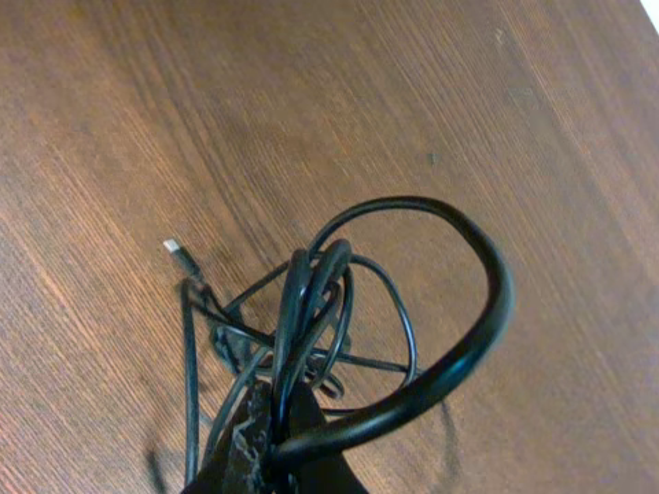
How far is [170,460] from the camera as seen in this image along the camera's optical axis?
25.0 centimetres

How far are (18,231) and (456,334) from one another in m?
0.286

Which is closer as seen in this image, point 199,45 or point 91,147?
point 91,147

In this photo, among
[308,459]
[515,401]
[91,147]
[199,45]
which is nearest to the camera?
[308,459]

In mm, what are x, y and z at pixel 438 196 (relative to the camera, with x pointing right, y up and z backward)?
(77, 36, -328)

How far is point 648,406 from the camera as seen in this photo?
1.246 feet

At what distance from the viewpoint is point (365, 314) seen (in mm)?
300

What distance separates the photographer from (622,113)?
400 millimetres

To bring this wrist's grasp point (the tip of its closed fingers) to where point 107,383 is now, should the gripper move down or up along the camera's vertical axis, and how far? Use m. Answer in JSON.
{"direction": "down", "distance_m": 0.044}

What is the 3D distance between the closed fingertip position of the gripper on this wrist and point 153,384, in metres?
0.187

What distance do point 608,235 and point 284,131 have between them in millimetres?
279

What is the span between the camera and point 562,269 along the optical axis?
1.186 feet

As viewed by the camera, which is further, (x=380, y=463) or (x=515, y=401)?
(x=515, y=401)

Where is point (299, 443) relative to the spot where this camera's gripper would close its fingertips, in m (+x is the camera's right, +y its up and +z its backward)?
(0.005, 0.004, 0.028)

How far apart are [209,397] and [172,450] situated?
0.036 meters

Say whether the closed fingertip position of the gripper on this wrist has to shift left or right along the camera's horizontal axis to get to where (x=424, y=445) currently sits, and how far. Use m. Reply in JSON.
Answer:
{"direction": "right", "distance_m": 0.074}

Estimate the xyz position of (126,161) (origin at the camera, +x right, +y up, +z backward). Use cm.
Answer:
(-12.1, 5.1, -25.5)

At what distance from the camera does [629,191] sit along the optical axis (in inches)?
15.52

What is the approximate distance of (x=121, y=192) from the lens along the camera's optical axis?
25.3 centimetres

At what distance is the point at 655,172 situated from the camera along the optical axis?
40.7cm

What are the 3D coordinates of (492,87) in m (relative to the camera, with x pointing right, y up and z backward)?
(0.124, 0.123, -0.354)

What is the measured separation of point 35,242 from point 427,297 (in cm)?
24.9

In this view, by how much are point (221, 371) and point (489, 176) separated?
0.783 feet

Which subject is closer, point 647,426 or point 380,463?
point 380,463

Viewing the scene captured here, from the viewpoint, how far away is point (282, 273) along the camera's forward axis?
28.2 centimetres

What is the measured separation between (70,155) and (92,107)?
32 millimetres

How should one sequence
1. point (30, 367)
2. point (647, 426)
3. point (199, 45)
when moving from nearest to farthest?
point (30, 367)
point (199, 45)
point (647, 426)
